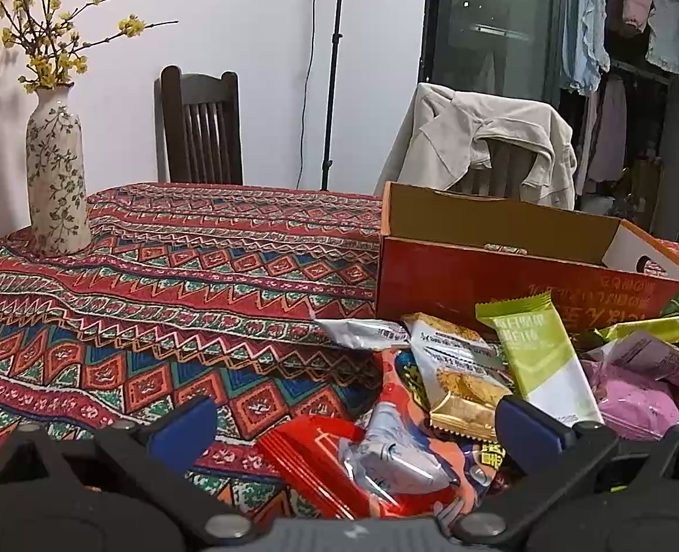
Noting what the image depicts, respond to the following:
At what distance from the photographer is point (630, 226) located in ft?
1.544

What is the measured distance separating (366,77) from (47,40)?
5.313ft

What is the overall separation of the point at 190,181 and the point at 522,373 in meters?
0.871

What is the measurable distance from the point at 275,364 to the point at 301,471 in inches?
5.45

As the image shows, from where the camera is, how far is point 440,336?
0.284 metres

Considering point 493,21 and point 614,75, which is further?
point 614,75

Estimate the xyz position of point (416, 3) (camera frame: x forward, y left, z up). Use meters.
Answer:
(1.687, -0.336, 1.244)

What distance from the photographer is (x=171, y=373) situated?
0.863 feet

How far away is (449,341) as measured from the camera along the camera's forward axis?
0.918 ft

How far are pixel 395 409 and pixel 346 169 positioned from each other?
181.3cm

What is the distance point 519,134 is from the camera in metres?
1.150

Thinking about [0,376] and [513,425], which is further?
[0,376]

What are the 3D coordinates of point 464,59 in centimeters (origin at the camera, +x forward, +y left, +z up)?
(187.6, -59.4, 105.4)

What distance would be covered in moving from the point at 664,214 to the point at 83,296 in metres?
4.130

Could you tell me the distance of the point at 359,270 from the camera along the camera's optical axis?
0.440m

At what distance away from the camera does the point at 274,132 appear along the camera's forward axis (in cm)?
155.9

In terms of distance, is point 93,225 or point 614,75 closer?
point 93,225

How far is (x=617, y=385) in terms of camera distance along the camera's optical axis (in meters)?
0.226

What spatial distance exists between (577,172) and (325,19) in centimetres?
229.3

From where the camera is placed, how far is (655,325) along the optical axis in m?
0.277

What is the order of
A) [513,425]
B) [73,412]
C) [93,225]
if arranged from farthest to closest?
[93,225] > [73,412] > [513,425]

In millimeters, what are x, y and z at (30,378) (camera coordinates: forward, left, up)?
(235, 209, -66)

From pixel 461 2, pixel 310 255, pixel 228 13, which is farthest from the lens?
pixel 461 2
